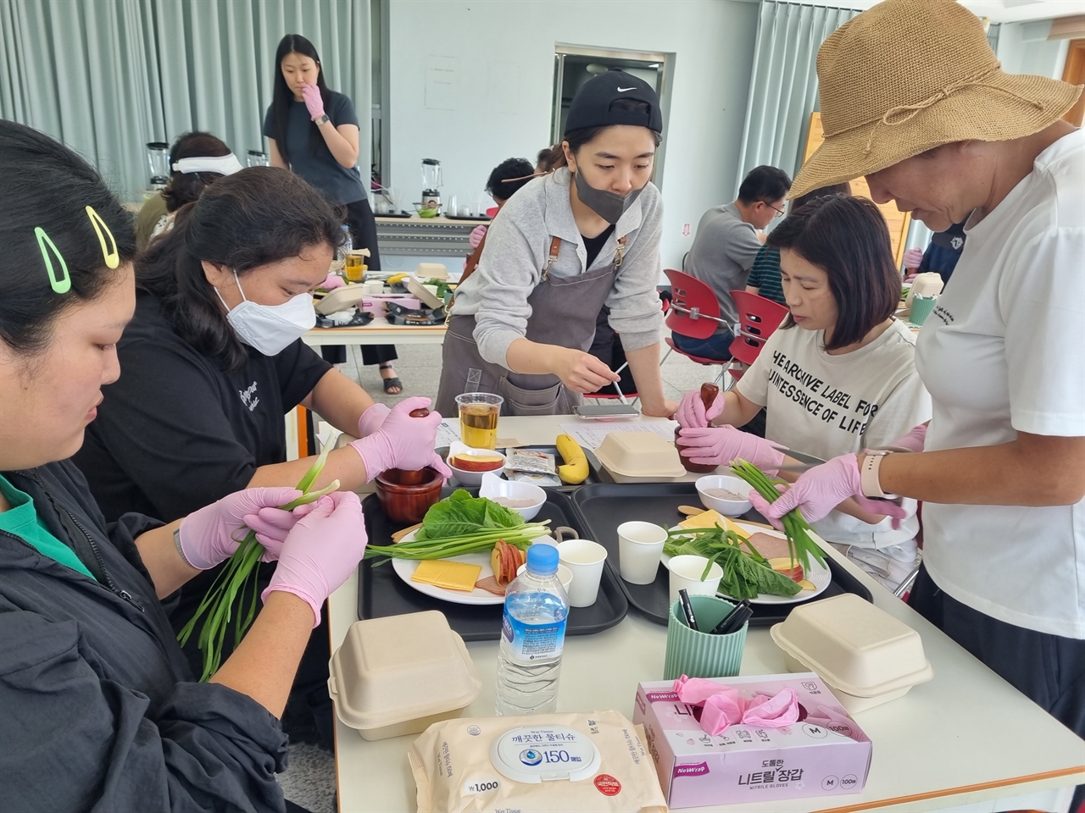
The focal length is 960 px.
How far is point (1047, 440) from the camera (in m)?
1.03
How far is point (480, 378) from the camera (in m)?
1.81
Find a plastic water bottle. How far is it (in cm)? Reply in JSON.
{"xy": [531, 638], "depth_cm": 92.7}
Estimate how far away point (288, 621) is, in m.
0.97
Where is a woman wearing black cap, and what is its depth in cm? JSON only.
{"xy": [570, 266], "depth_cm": 173.6}
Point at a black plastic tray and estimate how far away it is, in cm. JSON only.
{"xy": [667, 515], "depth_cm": 135.9}
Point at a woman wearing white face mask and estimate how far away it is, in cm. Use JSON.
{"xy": [236, 362], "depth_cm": 139.0}
